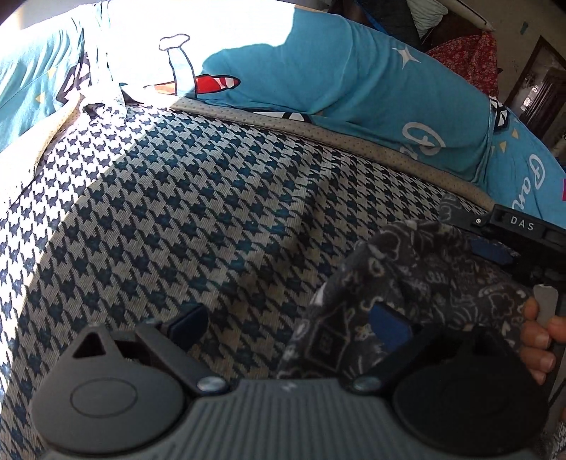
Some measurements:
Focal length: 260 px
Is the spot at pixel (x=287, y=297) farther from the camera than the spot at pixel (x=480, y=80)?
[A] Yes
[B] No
[B] No

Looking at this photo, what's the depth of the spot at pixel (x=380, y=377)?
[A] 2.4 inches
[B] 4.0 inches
[A] 2.4 inches

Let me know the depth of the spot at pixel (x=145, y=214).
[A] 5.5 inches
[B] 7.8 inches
[B] 7.8 inches

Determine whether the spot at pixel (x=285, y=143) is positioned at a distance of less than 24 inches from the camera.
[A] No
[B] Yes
[B] Yes

